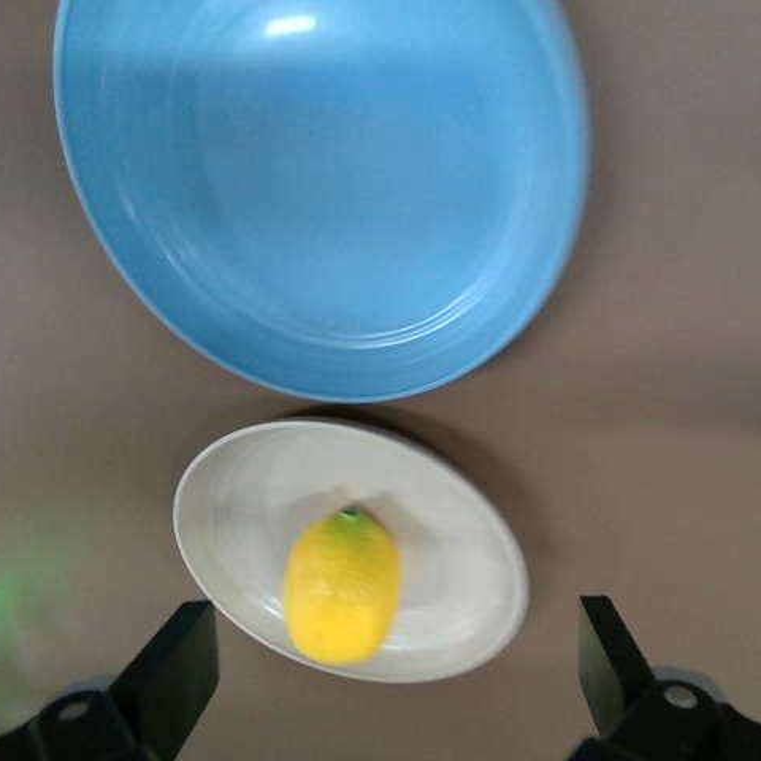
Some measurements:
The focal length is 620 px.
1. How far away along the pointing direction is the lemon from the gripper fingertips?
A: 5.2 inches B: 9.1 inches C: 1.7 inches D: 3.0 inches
A
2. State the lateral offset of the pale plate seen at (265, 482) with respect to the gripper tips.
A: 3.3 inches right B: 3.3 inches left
B
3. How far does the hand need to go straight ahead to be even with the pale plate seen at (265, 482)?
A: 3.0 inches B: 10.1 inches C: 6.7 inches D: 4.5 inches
C
